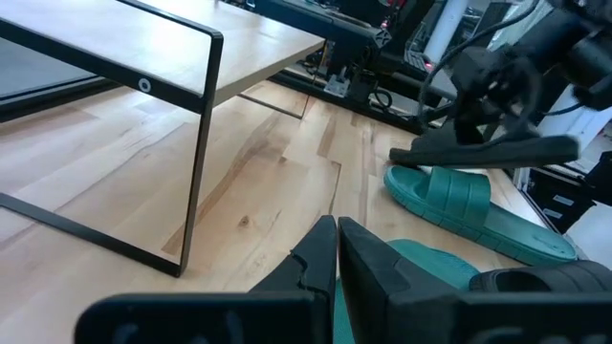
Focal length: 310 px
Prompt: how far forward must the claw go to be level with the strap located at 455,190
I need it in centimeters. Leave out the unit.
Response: 29.4

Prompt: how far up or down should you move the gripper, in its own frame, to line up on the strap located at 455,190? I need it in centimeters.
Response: down: 10.8

